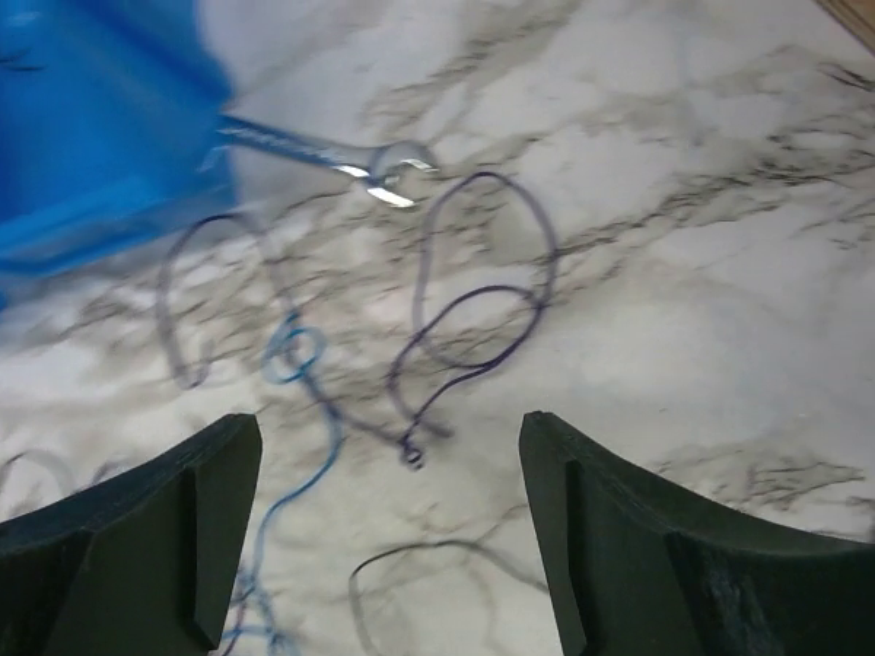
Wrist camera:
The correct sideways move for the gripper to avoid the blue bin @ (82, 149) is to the right.
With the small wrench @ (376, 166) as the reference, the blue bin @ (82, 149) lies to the left in the picture.
